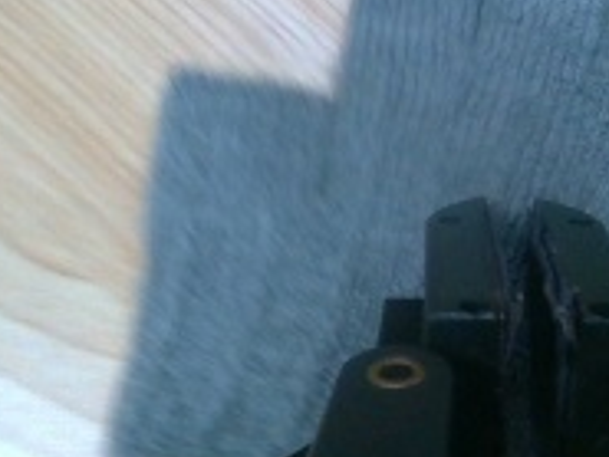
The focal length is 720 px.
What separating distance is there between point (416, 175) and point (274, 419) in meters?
0.037

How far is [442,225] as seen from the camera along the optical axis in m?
0.090

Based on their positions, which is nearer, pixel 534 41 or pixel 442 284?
pixel 442 284

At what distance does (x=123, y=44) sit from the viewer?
14.7 cm

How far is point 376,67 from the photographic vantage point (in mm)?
107

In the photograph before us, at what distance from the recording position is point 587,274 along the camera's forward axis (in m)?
0.076

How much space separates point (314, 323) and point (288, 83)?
58 millimetres

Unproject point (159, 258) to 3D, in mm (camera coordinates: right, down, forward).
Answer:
(-24, 5, 129)

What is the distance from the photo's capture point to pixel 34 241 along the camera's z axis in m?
0.137

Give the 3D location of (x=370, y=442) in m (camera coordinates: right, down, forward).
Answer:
(0.006, 0.018, 0.061)

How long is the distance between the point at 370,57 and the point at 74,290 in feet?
0.216

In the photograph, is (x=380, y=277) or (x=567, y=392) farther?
(x=380, y=277)

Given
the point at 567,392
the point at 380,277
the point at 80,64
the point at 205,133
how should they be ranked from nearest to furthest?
the point at 567,392
the point at 380,277
the point at 205,133
the point at 80,64

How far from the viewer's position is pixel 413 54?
0.346ft

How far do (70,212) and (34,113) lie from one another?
2.2cm

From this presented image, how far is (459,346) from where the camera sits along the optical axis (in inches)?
2.87

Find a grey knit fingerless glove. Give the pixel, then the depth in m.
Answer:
(597, 67), 0.097 m

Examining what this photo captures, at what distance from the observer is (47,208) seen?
13.9cm
